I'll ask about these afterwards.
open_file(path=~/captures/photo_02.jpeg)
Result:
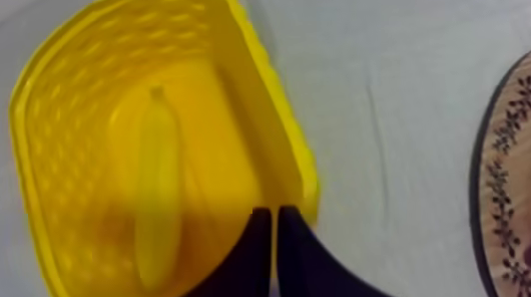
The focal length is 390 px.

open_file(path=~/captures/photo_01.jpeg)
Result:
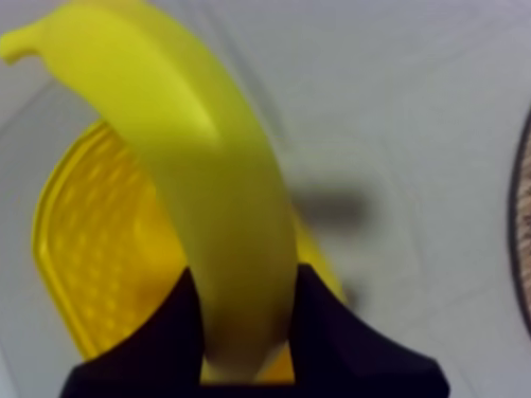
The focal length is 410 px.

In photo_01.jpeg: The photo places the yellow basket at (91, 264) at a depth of 313mm.
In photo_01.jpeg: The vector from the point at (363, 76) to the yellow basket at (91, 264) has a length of 276mm.
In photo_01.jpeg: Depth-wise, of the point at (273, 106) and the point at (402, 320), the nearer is the point at (402, 320).
